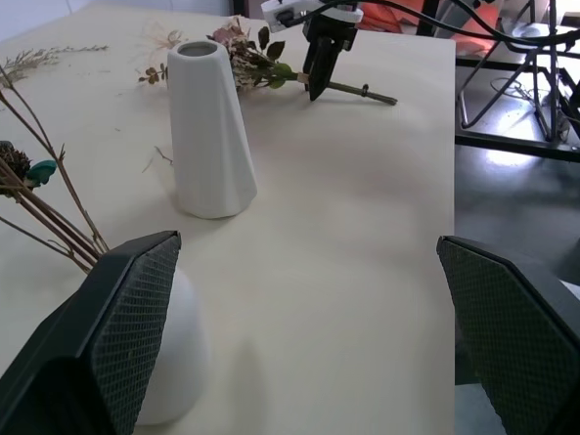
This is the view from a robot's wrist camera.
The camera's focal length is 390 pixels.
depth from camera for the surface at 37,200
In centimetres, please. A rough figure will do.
17 cm.
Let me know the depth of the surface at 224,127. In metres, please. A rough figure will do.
0.31 m.
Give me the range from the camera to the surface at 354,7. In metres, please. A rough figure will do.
0.42 m.
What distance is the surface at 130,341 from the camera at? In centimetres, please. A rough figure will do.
7 cm.
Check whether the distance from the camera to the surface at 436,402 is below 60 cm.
Yep.
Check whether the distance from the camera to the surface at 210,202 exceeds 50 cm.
Nope.
